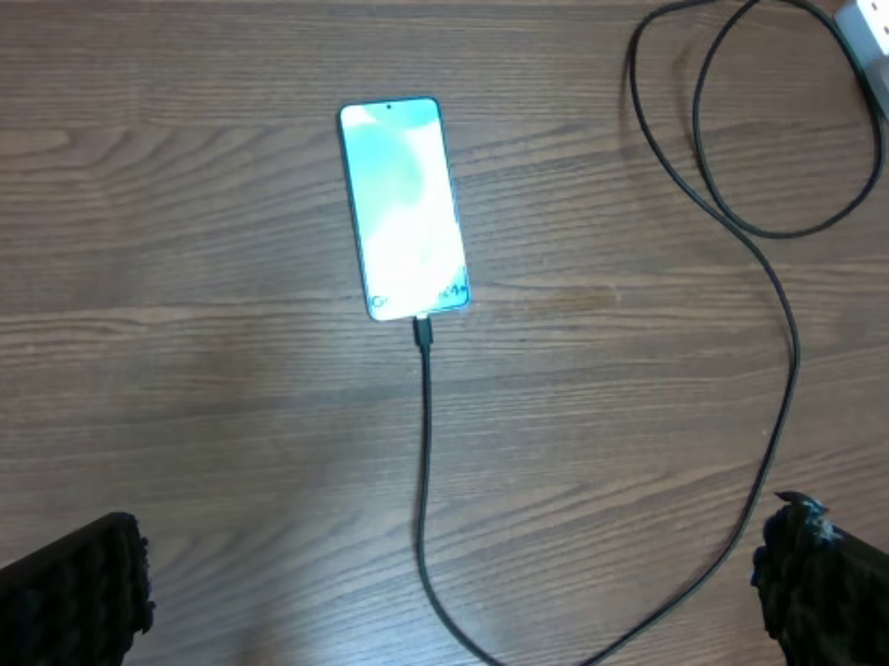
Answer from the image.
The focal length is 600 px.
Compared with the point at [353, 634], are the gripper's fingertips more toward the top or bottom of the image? top
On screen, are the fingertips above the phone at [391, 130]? no
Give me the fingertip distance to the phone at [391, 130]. approx. 390 mm
